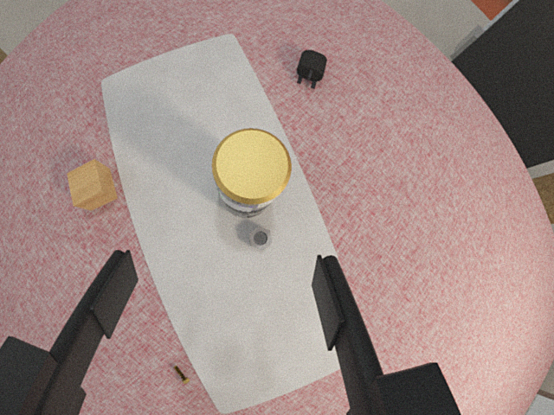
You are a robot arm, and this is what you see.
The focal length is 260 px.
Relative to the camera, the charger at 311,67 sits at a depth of 13.1 in.
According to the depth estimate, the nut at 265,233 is 12.1 in from the camera.
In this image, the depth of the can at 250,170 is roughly 8.0 in.
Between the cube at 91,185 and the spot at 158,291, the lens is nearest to the cube at 91,185.
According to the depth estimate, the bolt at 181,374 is 10.7 in from the camera.
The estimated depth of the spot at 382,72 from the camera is 15.6 in.
